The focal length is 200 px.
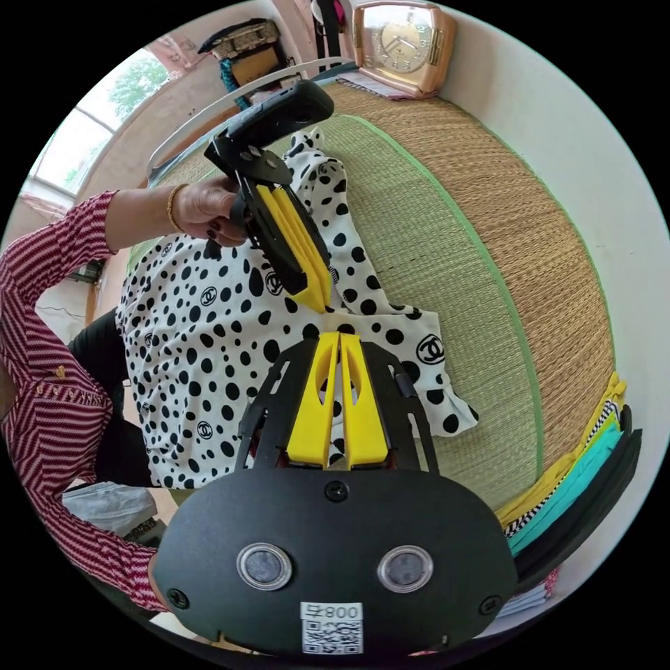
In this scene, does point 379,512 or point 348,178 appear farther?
point 348,178

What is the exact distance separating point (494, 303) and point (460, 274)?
0.058 meters

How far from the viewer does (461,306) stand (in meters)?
0.206

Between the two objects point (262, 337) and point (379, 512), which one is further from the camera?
point (262, 337)

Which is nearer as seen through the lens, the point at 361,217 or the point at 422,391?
the point at 422,391

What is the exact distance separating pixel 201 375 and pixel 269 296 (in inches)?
6.99

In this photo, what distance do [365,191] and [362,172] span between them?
4.9cm

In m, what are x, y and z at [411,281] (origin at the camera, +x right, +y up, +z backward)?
(0.091, 0.071, -0.221)

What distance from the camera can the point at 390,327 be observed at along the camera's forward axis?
208 millimetres

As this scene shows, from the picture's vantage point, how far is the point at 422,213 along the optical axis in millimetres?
218

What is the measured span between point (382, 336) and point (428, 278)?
3.71 inches

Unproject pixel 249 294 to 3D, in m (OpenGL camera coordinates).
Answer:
(-0.126, 0.066, -0.265)

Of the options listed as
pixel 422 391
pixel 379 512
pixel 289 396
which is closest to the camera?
pixel 379 512

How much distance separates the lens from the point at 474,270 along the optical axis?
203 millimetres

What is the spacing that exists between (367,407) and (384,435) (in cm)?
1.4

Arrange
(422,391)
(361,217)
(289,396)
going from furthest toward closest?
(361,217) → (422,391) → (289,396)

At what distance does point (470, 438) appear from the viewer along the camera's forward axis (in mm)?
199

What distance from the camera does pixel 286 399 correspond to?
0.077m

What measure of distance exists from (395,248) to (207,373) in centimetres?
33.2

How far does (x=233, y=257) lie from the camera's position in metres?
0.277

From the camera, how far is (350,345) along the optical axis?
0.111 meters

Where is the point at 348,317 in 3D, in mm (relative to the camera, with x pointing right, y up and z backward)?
(14, 26, -217)

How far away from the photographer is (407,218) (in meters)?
0.223
